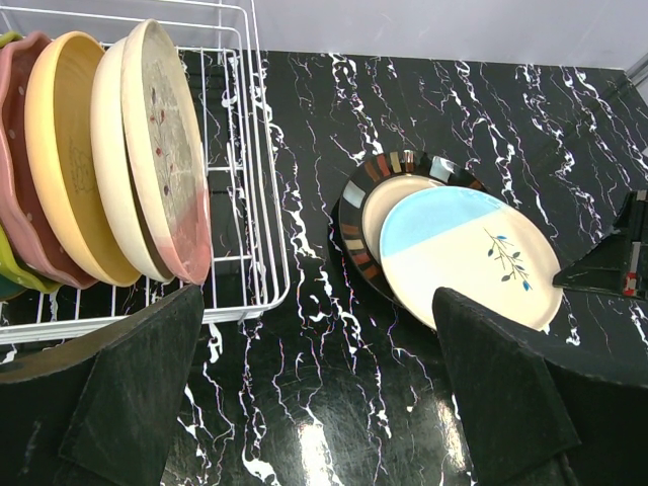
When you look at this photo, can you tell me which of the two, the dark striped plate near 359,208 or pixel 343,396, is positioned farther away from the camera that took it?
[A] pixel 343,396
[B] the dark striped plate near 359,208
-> B
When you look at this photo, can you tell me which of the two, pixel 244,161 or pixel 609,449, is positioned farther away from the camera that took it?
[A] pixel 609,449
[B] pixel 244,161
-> B
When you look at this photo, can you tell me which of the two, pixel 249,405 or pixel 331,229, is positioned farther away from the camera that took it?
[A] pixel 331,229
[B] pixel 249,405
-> A
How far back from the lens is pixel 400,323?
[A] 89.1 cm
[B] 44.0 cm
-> B
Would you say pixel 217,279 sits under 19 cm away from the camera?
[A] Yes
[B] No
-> B
